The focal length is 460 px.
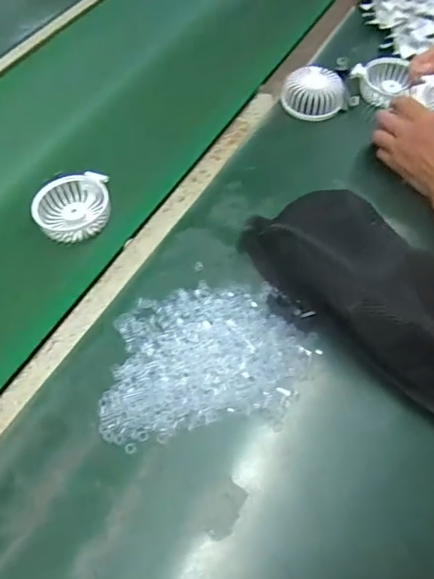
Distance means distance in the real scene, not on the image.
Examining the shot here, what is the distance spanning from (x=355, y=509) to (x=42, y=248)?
1.543 ft

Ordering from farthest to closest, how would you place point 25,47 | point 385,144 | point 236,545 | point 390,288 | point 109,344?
point 25,47 → point 385,144 → point 109,344 → point 390,288 → point 236,545

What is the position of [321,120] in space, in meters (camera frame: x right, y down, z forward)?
(0.150, -0.243, 0.659)

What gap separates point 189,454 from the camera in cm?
40.6

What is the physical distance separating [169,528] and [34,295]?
331 mm

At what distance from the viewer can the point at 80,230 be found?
1.813 feet

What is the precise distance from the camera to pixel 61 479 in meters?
0.40

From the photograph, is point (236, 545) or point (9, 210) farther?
point (9, 210)

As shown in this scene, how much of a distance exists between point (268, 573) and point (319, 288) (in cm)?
24.4

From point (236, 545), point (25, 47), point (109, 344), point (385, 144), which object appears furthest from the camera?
point (25, 47)

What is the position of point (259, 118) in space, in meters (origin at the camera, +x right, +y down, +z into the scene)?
(0.060, -0.243, 0.651)

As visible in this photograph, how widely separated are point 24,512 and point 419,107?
0.58m

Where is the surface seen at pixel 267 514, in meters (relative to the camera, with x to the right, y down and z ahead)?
(0.041, 0.186, 0.378)

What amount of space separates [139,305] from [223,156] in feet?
0.83

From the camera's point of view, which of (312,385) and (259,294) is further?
(259,294)

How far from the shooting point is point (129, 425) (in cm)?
41.8

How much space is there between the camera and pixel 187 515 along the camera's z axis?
1.257ft

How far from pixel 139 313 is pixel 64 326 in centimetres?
8.2

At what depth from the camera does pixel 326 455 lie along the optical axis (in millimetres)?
402

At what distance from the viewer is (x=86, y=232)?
55.6 centimetres

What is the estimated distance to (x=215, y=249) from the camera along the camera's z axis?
0.53 metres

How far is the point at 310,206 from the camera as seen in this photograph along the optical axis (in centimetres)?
47.4

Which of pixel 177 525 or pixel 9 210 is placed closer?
pixel 177 525
